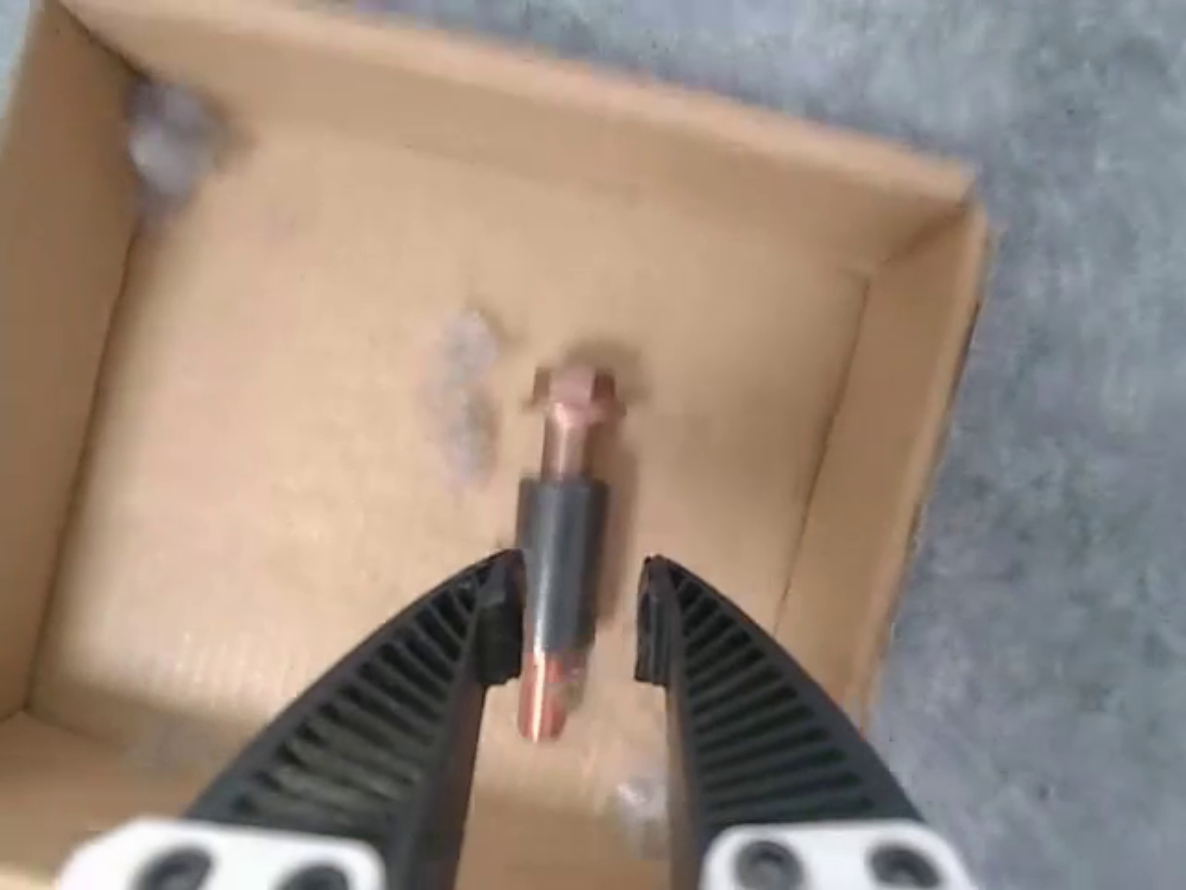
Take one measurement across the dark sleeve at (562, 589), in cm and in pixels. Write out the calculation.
Physical size ≈ 3.4 cm
Endpoints: (562, 481), (562, 649)
Apparent size = 649 - 481 = 168 px
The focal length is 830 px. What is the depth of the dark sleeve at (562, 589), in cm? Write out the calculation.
Depth = focal length · physical size / apparent size = 830 · 3.4 / 168 = 16.8 cm
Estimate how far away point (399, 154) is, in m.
0.178
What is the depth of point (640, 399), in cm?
17.5
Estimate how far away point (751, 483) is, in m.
0.178
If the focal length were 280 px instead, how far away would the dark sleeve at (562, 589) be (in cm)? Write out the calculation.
Depth = focal length · physical size / apparent size = 280 · 3.4 / 168 = 5.7 cm
